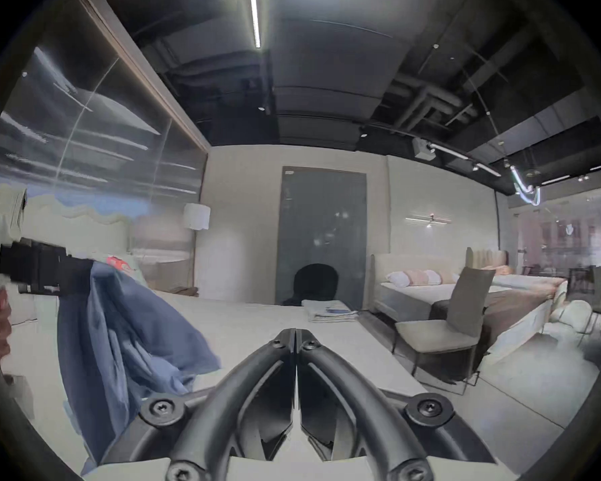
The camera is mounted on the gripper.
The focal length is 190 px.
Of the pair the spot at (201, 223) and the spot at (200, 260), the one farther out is the spot at (200, 260).
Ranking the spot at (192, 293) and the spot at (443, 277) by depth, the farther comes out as the spot at (443, 277).
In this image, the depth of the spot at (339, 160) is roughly 10.3 feet.
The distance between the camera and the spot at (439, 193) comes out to 10.4 feet.
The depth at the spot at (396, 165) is 10.4 feet.
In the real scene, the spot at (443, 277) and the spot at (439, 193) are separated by 5.9 feet, point to point.
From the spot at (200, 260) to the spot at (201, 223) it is 3.1 feet.
